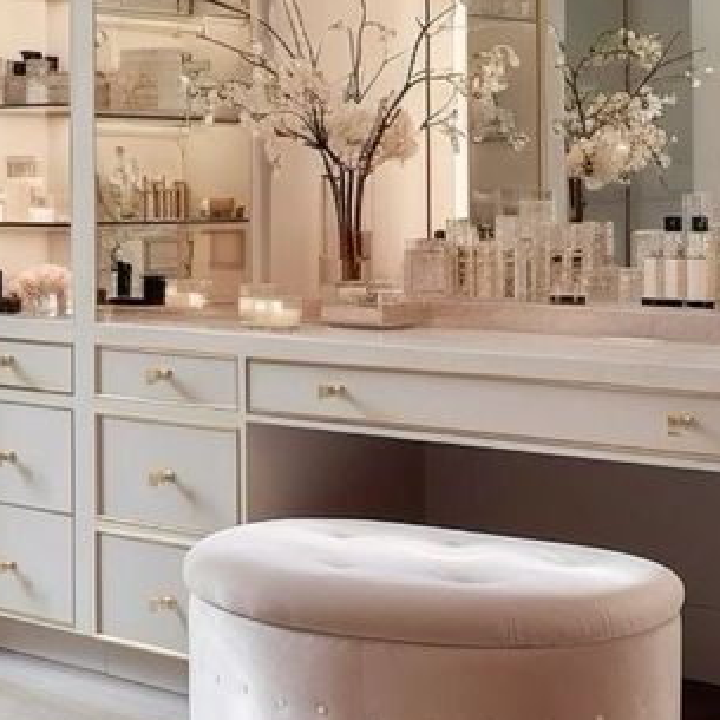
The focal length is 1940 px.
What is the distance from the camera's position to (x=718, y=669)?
4.41 m

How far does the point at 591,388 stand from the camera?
359 centimetres

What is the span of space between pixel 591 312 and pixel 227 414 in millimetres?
819

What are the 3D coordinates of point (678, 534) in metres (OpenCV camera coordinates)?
(0.71, 0.39, 4.41)

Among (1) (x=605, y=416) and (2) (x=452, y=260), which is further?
(2) (x=452, y=260)

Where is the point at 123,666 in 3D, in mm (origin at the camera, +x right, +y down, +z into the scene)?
(-546, 705, 4554)

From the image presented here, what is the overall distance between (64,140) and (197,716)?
6.18ft

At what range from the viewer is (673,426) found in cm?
349

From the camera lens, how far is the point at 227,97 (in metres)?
4.42

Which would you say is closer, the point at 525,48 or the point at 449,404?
the point at 449,404

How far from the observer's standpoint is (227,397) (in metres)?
4.20

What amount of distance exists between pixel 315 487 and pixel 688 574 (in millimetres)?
852

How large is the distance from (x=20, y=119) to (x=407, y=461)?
135 centimetres

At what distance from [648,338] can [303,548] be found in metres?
1.05

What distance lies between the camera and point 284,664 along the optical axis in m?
3.29

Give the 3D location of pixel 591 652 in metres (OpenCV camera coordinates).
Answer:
(0.37, 0.46, 3.17)

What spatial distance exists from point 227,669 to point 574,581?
2.04 ft

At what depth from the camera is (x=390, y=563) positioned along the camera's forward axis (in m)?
3.38

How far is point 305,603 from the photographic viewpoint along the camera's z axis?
325 cm

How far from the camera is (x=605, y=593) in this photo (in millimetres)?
3206

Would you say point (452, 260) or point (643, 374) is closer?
point (643, 374)
